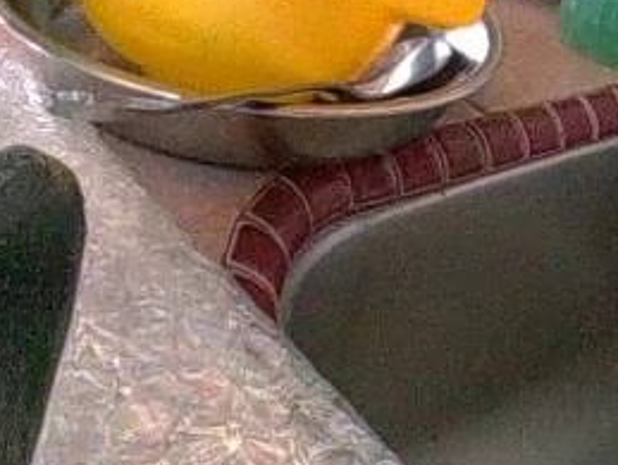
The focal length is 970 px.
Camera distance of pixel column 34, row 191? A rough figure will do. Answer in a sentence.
The range from the camera to pixel column 34, row 191 is 4 inches.

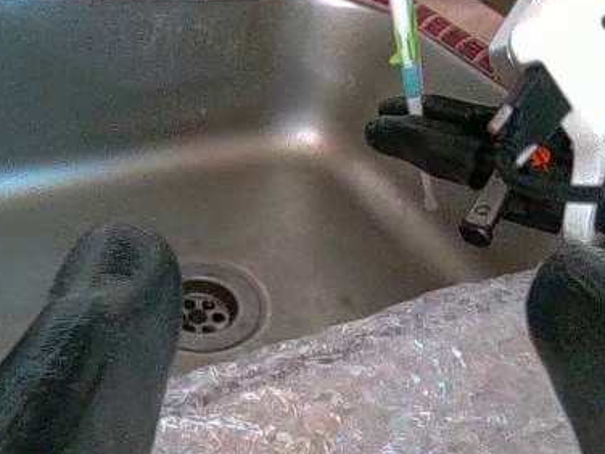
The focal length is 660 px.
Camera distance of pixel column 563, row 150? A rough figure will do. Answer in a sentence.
The range from the camera to pixel column 563, row 150 is 10 inches.

